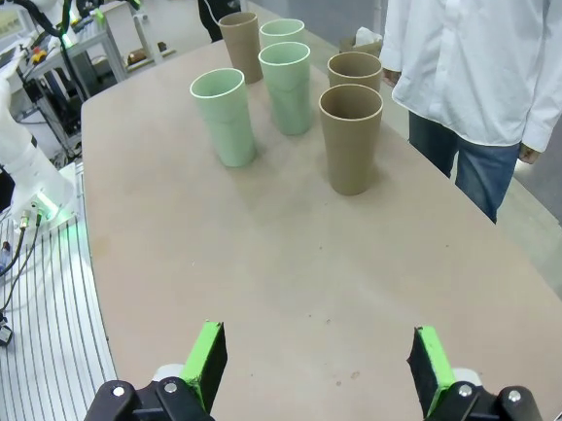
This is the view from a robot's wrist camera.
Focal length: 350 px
is the brown cup at pixel [351, 138] thinner than 1 inch across
=> Nope
how far away is the brown cup at pixel [351, 138] from the camera in this shot
Report lengths in inches. Digits only.
=> 17.7
